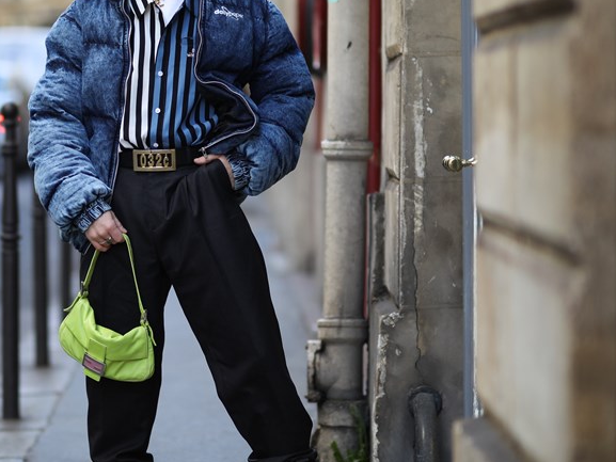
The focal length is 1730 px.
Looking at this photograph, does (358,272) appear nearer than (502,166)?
No

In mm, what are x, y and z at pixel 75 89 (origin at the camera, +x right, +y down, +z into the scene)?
(-594, -363, 4382)

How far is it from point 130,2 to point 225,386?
39.9 inches

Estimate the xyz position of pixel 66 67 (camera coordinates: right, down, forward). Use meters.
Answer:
(-0.62, -0.42, 4.41)

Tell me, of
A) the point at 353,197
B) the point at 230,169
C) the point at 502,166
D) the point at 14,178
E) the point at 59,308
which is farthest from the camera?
the point at 59,308

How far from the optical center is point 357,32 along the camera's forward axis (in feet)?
17.7

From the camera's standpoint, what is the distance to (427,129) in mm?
4828

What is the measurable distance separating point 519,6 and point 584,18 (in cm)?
32

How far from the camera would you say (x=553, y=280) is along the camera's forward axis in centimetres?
259

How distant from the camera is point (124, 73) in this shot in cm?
436

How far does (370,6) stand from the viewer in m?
5.76

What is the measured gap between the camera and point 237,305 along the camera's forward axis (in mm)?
4379

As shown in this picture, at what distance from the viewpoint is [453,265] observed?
16.1ft

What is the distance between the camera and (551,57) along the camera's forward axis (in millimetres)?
2569

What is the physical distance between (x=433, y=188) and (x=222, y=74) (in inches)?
29.7

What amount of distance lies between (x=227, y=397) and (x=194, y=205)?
0.51 meters

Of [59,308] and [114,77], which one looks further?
[59,308]

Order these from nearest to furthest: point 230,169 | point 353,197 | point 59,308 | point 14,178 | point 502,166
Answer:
point 502,166
point 230,169
point 353,197
point 14,178
point 59,308

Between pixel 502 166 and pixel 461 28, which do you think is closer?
pixel 502 166

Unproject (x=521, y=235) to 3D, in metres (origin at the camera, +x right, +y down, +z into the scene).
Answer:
(0.34, 0.01, 2.82)

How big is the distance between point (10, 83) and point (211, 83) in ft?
73.6

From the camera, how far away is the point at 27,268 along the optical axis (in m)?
13.4

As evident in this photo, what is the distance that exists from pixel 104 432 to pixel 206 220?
2.08 feet
